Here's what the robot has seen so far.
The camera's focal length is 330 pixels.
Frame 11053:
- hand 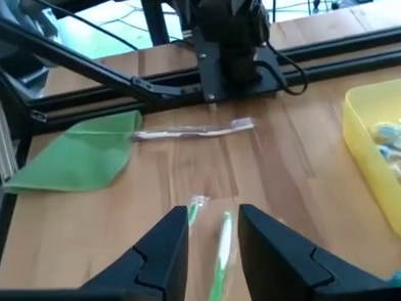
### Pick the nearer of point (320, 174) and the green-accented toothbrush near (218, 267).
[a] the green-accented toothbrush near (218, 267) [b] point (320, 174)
[a] the green-accented toothbrush near (218, 267)

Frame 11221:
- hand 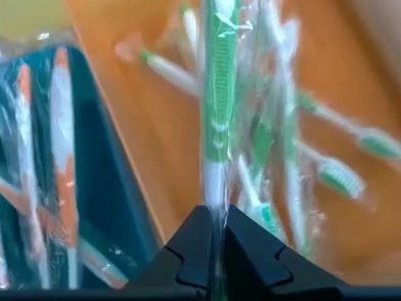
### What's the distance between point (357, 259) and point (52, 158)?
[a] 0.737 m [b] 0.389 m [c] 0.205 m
[c] 0.205 m

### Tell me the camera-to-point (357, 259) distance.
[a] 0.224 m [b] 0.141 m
[a] 0.224 m

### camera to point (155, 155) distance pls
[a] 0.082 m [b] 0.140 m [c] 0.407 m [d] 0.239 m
[d] 0.239 m

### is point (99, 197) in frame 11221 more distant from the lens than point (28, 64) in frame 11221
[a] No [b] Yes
[b] Yes

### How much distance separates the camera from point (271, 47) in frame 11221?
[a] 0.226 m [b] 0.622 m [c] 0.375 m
[a] 0.226 m

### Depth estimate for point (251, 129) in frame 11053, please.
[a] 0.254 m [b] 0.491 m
[b] 0.491 m

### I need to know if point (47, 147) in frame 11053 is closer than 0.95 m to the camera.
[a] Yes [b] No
[a] Yes

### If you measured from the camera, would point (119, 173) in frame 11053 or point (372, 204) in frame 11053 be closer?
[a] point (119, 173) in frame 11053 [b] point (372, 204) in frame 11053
[b] point (372, 204) in frame 11053

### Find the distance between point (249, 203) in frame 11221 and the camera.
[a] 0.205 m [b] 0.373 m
[a] 0.205 m

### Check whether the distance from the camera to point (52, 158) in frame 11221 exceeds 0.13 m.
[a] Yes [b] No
[a] Yes

